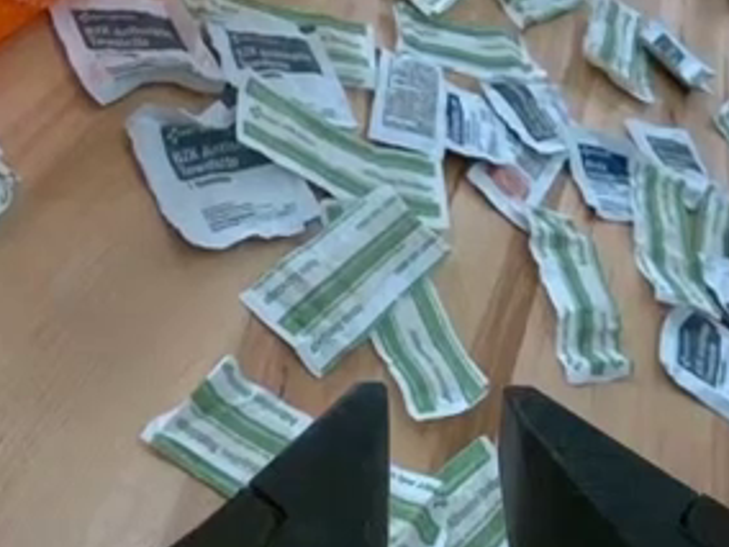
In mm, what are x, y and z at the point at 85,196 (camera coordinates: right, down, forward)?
(-83, -23, 249)

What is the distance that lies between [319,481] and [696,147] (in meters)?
0.447

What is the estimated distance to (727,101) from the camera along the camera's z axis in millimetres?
531

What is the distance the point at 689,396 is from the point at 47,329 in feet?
0.801

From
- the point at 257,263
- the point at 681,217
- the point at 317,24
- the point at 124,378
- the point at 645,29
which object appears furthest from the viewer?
the point at 645,29

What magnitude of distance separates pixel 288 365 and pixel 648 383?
0.155 meters

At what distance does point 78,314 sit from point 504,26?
297mm

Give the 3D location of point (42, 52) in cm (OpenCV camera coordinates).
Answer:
(-10.6, -7.2, 27.3)

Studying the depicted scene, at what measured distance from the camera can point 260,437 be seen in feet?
0.751

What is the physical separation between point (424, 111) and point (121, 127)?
0.131 meters

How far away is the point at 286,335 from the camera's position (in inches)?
9.97

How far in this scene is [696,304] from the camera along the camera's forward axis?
1.191 ft

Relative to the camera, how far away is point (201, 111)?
292 millimetres

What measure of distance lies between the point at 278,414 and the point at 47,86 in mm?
130

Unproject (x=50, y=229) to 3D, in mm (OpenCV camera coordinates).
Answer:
(-89, -12, 237)

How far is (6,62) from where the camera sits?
0.264 metres

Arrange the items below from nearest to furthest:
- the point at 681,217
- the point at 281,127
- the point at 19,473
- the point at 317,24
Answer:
the point at 19,473 < the point at 281,127 < the point at 317,24 < the point at 681,217

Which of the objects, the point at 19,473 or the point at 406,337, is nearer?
the point at 19,473

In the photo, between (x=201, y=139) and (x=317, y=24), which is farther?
(x=317, y=24)

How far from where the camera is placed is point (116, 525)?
0.647ft

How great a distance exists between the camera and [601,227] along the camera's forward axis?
374mm

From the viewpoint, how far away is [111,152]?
263 millimetres
